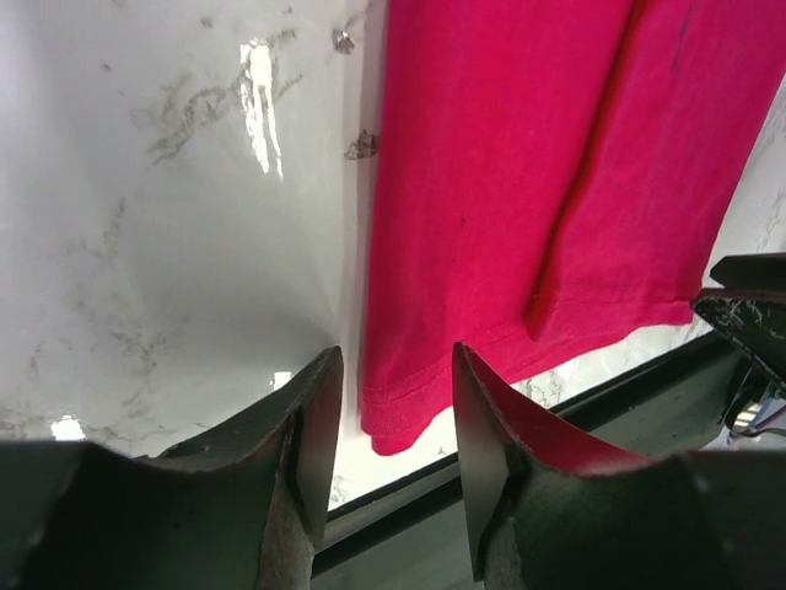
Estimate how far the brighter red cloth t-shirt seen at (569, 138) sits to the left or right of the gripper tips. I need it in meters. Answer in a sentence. Taken left-right from the claw, the brighter red cloth t-shirt seen at (569, 138) is located 0.059 meters right.
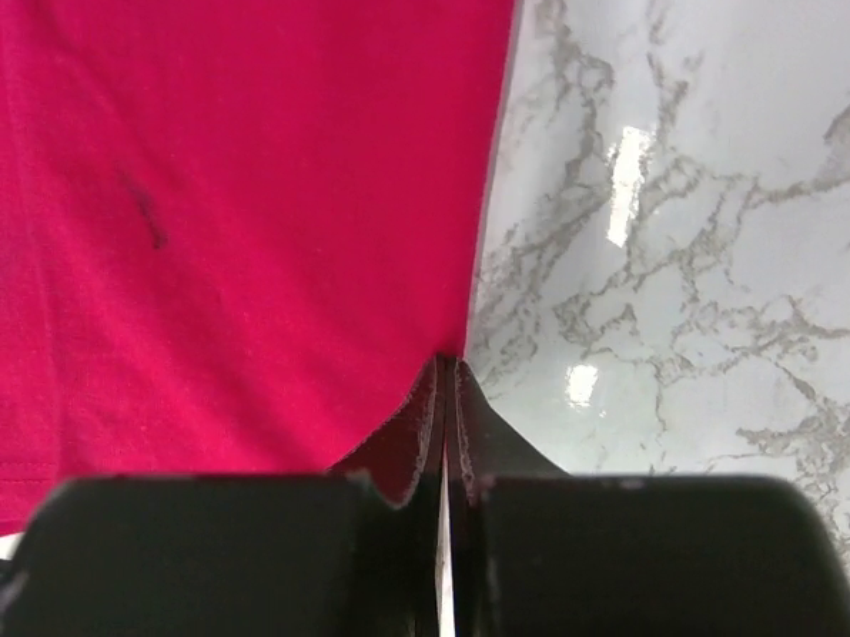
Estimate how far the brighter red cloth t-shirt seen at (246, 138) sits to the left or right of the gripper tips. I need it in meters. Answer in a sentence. Taken left-right from the claw, the brighter red cloth t-shirt seen at (246, 138) is located 0.048 meters left.
